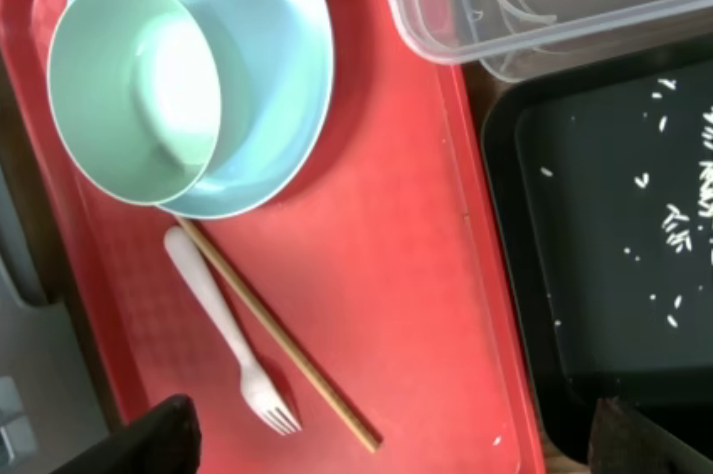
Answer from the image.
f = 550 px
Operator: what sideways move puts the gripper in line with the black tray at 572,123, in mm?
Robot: 86 to the right
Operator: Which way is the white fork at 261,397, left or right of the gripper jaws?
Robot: left
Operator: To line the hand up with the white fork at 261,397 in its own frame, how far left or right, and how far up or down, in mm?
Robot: 87 to the left, 180 down
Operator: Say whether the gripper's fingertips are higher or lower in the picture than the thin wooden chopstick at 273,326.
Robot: Lower.
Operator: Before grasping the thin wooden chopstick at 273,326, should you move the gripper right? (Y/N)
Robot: N.
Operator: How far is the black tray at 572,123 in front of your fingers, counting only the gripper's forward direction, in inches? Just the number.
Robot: 7.5
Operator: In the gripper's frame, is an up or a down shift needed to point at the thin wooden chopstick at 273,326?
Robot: down
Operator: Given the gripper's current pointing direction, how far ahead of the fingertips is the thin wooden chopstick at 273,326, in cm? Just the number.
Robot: 21.5
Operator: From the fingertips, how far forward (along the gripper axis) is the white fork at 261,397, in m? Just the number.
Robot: 0.203
